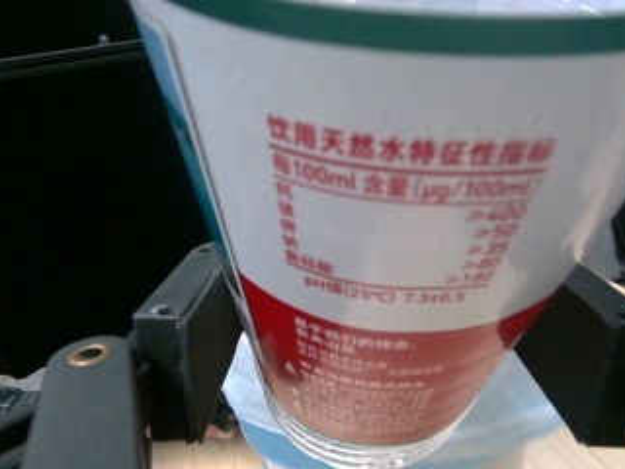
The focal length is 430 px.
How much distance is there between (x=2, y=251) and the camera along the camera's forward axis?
110.4 centimetres

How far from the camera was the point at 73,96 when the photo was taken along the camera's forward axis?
37.18 inches

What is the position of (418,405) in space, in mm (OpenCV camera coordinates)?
(19, 30, 74)

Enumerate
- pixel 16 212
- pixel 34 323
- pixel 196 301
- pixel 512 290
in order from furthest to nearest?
pixel 34 323 > pixel 16 212 > pixel 196 301 > pixel 512 290

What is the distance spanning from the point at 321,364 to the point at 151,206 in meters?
1.134

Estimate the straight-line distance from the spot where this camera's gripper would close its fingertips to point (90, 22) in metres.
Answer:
0.950

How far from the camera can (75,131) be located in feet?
3.238

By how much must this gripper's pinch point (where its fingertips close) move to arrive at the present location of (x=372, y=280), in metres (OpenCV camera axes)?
(-0.006, -0.001, -0.059)

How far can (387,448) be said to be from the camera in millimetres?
86

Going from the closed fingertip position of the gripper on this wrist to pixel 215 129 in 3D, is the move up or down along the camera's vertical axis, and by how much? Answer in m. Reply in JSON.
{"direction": "up", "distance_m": 0.018}

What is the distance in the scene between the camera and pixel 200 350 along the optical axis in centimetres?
7.6

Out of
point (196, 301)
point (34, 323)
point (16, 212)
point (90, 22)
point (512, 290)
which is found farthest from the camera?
point (34, 323)

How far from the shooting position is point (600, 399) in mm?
71

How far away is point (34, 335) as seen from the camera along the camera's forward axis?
124.2 centimetres

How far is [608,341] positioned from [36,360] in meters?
1.535

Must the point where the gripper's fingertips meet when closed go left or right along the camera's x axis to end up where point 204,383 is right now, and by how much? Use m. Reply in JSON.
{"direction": "left", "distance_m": 0.034}

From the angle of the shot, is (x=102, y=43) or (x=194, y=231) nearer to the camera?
(x=102, y=43)

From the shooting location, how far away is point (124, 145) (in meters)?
1.029

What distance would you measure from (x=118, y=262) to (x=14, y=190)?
29.3 cm

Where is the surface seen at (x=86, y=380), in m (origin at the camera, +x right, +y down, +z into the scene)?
(-0.032, 0.021, 0.062)

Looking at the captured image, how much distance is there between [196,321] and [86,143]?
1.084 metres

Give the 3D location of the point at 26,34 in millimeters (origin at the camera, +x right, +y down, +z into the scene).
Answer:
(-545, -383, 830)

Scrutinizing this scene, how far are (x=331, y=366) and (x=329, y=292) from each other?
0.018m

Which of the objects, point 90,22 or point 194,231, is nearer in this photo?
point 90,22

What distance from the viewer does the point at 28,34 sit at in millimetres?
830

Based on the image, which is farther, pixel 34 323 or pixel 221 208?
pixel 34 323

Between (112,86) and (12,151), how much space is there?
0.900 feet
